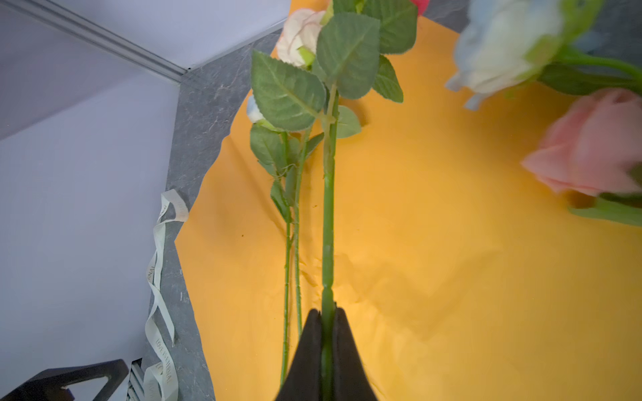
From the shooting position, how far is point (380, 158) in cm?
23.9

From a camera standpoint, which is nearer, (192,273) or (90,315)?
(192,273)

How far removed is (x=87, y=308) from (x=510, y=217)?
80.5 cm

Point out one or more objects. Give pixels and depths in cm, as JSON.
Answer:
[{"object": "pink rose stem", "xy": [328, 226], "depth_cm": 8.9}]

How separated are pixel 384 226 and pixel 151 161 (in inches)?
25.02

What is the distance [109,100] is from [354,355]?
0.721 metres

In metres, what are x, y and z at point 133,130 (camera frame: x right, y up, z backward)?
(-0.472, 0.146, -0.556)

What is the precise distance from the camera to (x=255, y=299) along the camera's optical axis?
33.4 centimetres

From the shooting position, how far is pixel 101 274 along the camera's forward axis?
1.744 ft

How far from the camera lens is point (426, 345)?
195 mm

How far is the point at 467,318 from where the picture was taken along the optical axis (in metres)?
0.181

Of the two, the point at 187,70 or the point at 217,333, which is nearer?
the point at 217,333

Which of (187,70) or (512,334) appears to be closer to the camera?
(512,334)

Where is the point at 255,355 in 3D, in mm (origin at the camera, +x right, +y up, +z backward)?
(-99, -219, -325)

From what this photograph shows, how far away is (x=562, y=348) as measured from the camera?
150 millimetres

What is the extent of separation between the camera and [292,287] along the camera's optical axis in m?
0.294

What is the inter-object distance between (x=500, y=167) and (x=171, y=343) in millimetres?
642

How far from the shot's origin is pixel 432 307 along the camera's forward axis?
19.5 centimetres
